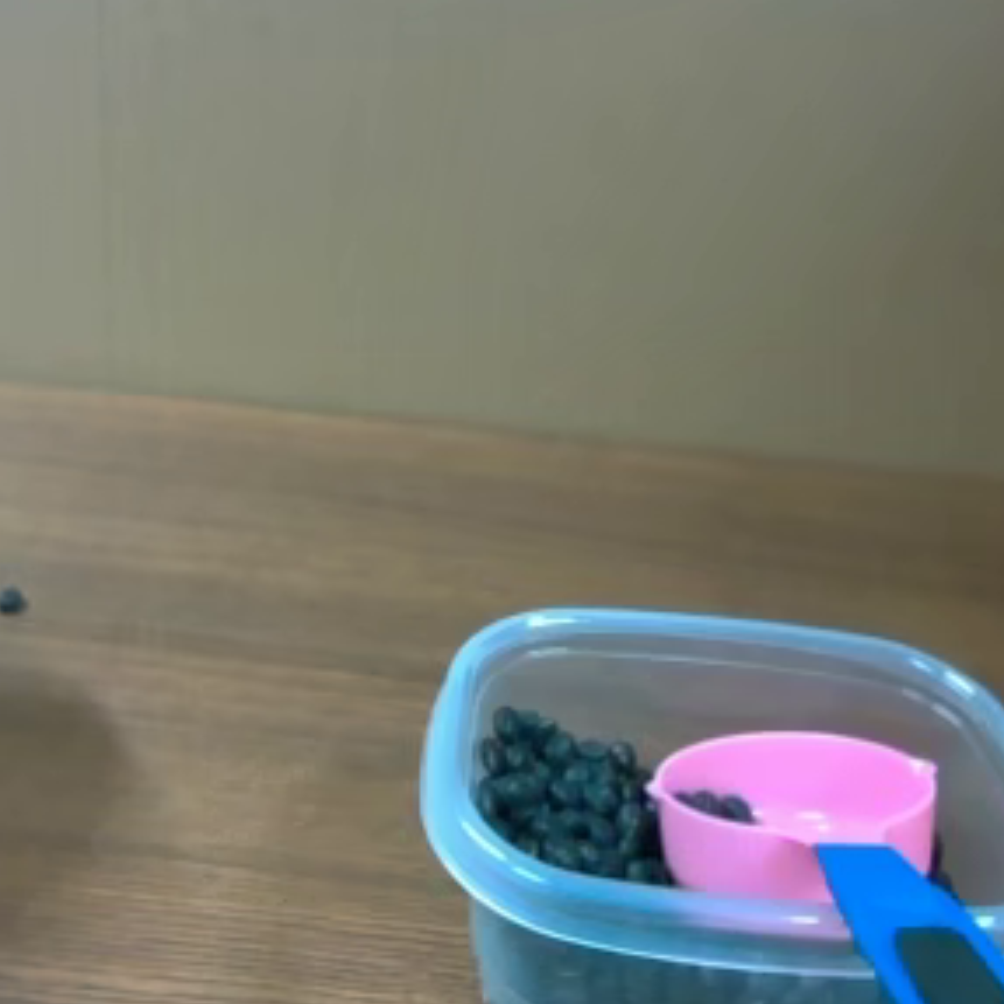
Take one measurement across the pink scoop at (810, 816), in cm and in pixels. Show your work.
Actual span ≈ 7.0 cm
Endpoints: (662, 816), (932, 816)
Span in pixels = 932 - 662 = 270 px
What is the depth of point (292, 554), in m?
0.496
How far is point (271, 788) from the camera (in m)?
0.365
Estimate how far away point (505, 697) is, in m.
0.329
